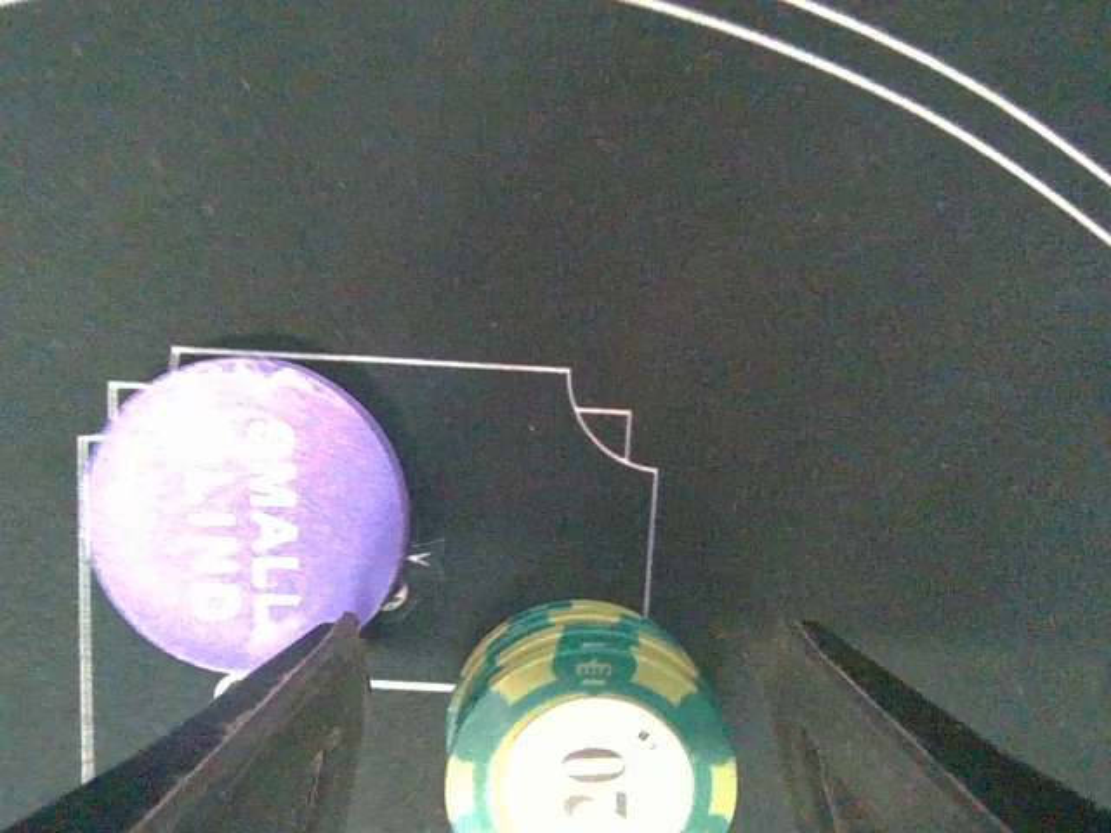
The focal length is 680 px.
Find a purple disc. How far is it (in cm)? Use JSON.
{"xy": [249, 504], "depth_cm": 9.7}
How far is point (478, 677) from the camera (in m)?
0.096
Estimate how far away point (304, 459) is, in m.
0.097
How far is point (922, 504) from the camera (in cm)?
10.1
